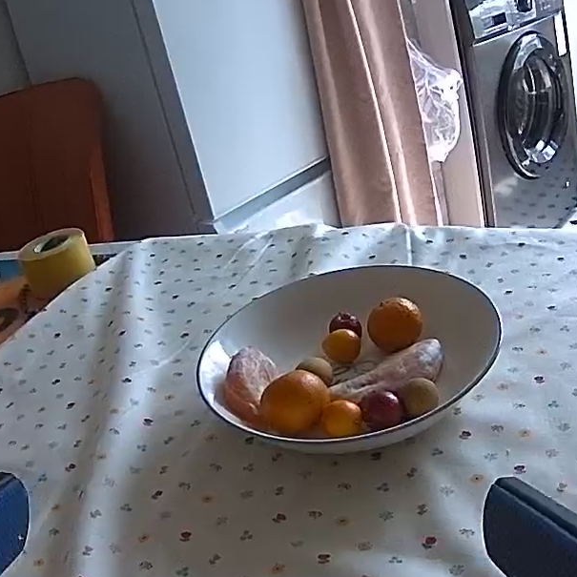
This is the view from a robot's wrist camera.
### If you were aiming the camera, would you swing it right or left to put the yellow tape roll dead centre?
Left.

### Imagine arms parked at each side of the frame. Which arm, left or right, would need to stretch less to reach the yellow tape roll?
Left.

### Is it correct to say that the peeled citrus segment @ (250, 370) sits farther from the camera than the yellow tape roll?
No.

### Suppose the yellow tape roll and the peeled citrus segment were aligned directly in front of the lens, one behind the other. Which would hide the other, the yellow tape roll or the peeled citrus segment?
The peeled citrus segment.

